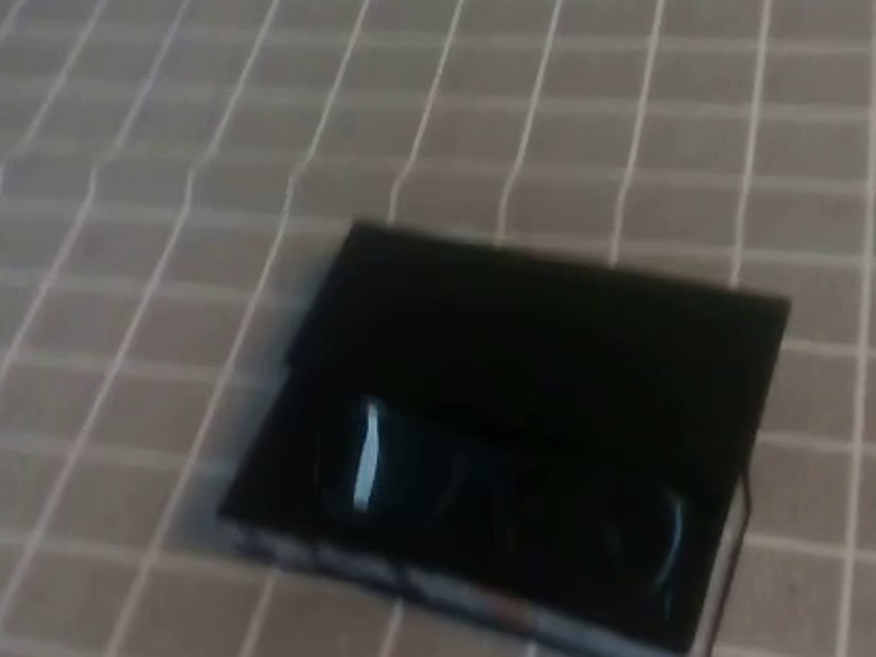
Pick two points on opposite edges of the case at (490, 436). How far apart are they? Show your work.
Real span ≈ 12.8 cm
Edge pixels: (437, 609), (547, 253)
Span in the image = √((547 − 437)² + (609 − 253)²) = 373 px
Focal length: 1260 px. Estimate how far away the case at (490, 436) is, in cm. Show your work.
Depth = focal length × real span / span in the image = 1260 × 12.8 / 373 = 43.2 cm
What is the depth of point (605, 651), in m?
0.389
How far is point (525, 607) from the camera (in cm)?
38.7
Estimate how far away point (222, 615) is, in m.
0.438
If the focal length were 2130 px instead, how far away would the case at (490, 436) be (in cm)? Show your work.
Depth = focal length × real span / span in the image = 2130 × 12.8 / 373 = 73.1 cm
